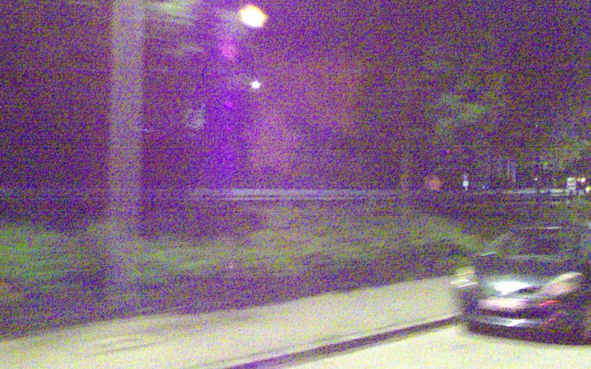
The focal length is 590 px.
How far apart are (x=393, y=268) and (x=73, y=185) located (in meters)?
7.37

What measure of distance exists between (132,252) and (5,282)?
2.15m

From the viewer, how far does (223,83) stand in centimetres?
1053

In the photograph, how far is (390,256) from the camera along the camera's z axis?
1463cm

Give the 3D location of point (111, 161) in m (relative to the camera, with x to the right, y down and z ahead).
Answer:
(-6.79, -0.83, 21.31)

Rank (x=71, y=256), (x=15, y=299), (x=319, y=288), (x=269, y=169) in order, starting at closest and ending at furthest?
(x=15, y=299) < (x=71, y=256) < (x=319, y=288) < (x=269, y=169)

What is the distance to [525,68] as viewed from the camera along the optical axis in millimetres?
24530

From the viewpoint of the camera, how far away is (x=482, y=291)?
315 inches

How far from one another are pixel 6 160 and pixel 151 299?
1271cm

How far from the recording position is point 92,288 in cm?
822

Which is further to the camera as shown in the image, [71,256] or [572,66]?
[572,66]

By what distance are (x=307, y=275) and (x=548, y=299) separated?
4.79 metres

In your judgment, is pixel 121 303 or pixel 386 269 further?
pixel 386 269

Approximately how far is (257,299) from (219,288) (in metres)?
0.64

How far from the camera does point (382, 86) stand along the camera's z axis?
16185 mm

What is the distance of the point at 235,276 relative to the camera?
10353mm

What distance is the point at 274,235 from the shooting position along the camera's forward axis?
12982 mm

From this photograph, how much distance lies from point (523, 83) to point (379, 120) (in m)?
10.6

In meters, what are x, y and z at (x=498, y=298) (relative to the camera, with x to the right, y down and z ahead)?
(2.56, 1.41, 7.83)

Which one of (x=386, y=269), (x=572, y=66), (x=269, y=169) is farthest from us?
(x=269, y=169)

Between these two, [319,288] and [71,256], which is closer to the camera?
[71,256]

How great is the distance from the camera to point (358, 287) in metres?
11.4

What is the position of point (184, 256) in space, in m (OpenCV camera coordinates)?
(-1.93, 1.21, 10.12)
